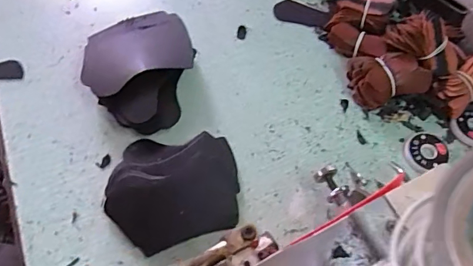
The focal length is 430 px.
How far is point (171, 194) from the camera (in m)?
0.43
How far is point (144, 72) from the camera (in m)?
0.47
